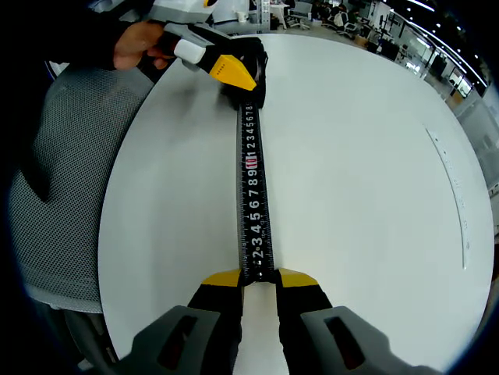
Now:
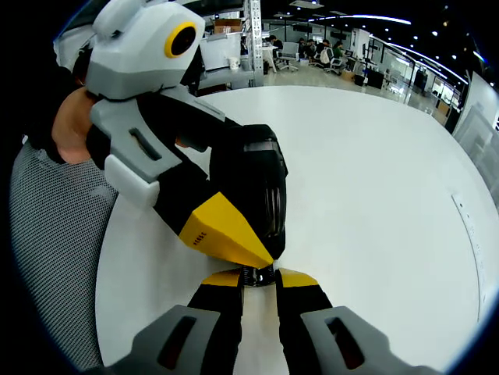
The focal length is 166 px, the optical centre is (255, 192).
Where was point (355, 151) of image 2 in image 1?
[332, 72]
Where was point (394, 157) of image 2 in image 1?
[368, 83]
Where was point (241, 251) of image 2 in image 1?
[241, 75]
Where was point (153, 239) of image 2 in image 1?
[177, 109]
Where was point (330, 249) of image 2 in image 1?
[301, 108]
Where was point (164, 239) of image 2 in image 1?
[187, 107]
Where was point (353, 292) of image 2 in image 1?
[319, 134]
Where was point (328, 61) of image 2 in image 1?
[342, 24]
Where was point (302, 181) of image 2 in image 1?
[285, 79]
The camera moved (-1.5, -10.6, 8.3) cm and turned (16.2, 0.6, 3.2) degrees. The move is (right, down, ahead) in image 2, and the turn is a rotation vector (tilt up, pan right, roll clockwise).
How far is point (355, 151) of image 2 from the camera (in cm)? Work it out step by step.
Same point in image 1: (332, 72)
Lens distortion: too large to triangulate
Depth by eye ≈ 21.1 cm
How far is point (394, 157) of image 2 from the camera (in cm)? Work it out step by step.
Same point in image 1: (368, 83)
Lens distortion: too large to triangulate
Depth by eye ≈ 20.2 cm
